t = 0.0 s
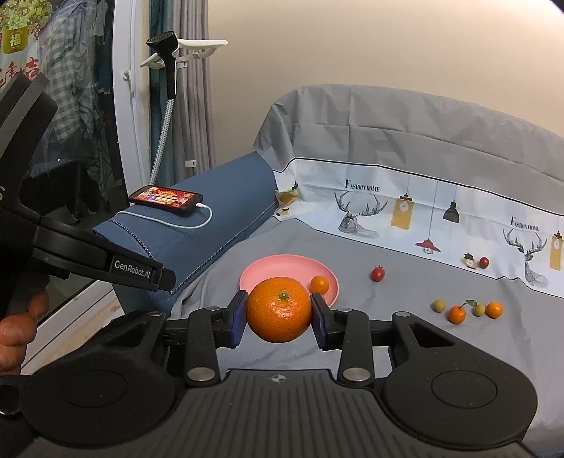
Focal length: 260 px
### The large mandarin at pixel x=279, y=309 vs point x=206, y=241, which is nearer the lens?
large mandarin at pixel x=279, y=309

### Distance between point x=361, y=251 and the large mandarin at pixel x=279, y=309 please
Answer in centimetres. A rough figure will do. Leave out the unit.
60

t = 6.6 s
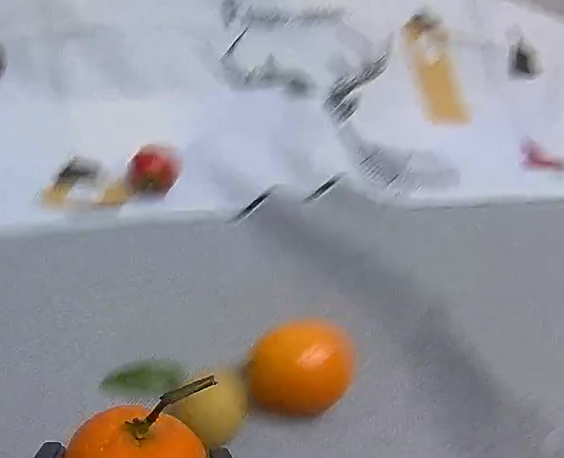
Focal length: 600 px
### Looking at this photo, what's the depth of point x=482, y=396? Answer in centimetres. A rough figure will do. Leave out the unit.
24

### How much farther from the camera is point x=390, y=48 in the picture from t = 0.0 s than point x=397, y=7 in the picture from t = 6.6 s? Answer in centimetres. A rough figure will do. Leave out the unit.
12

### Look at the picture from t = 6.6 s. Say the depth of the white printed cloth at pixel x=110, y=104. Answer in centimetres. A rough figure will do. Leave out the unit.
46

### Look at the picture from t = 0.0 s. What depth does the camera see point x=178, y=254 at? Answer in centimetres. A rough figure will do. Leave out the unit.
47

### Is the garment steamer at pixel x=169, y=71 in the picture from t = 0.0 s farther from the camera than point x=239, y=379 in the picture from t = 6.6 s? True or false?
true

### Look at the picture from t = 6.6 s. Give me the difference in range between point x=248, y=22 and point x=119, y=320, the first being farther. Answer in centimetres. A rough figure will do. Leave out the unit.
28

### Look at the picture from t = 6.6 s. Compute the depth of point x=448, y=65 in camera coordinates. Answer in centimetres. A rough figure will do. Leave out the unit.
61

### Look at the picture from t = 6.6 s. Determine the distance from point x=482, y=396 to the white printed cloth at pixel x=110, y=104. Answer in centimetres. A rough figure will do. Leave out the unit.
35

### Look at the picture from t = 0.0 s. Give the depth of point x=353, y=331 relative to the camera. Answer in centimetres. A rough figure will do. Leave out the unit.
8

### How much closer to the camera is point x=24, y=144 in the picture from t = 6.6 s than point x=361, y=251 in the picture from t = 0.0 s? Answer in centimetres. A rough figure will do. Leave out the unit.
27

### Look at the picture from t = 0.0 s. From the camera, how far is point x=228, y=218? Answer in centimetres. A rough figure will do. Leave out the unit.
62

